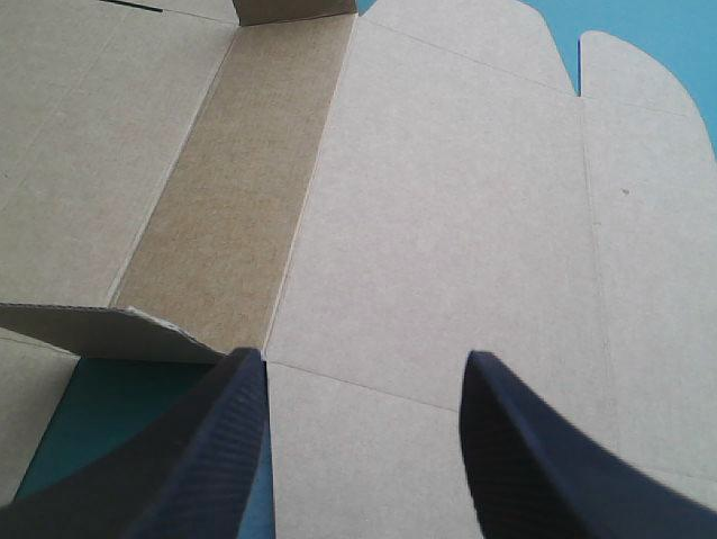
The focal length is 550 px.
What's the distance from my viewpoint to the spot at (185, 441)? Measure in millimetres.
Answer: It's 83 millimetres away.
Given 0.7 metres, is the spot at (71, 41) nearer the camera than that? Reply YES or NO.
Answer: YES
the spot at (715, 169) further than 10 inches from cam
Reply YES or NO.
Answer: YES
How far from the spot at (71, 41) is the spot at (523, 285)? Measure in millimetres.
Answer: The distance is about 362 millimetres.
